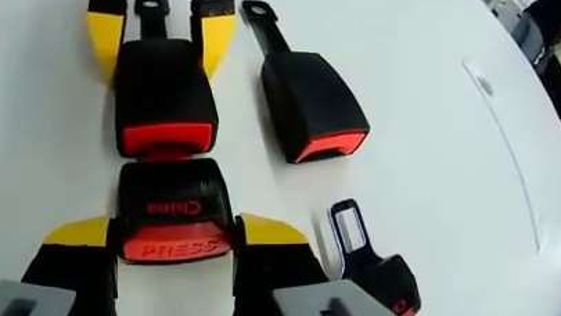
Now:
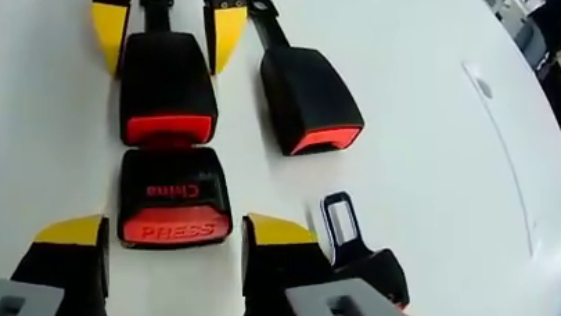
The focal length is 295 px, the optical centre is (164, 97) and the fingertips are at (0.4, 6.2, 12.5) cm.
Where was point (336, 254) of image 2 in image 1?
[345, 262]
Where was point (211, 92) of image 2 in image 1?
[210, 99]
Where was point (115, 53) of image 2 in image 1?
[112, 63]
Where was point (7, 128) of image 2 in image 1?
[2, 141]
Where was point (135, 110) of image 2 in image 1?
[131, 120]
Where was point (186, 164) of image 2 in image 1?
[186, 177]
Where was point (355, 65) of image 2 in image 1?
[357, 69]
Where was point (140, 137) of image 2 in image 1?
[138, 149]
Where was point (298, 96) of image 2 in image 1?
[301, 102]
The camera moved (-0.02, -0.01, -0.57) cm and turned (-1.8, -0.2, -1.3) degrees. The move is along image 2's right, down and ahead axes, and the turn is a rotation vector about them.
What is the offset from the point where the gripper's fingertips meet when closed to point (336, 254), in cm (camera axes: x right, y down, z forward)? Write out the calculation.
Same point in image 1: (345, 262)
Lens distortion: too large to triangulate
Estimated depth ≈ 12.1 cm
Right of the camera ≈ 9.1 cm
Down from the camera ≈ 8.3 cm
Offset = (right, down, depth) - fingertips = (9.1, 8.3, 12.1) - (0.4, 6.2, 12.5) = (8.7, 2.1, -0.4) cm
Between the fingers? no
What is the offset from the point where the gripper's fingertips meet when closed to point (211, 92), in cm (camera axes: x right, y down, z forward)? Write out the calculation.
Same point in image 1: (210, 99)
Lens distortion: small
Corrected for the turn = (210, 99) rotated by (1.8, 0.2, 1.3) degrees = (211, 91)
Disparity in y = 91 - 92 = -1 px, too small to triangulate
Estimated depth ≈ 16.1 cm
Right of the camera = (x - centre x) × depth / focal length = (211 - 164) × 16.1 / 295 = 2.6 cm
Down from the camera = (y - centre y) × depth / focal length = (92 - 97) × 16.1 / 295 = -0.3 cm
Offset = (right, down, depth) - fingertips = (2.6, -0.3, 16.1) - (0.4, 6.2, 12.5) = (2.2, -6.5, 3.6) cm
Between the fingers? no
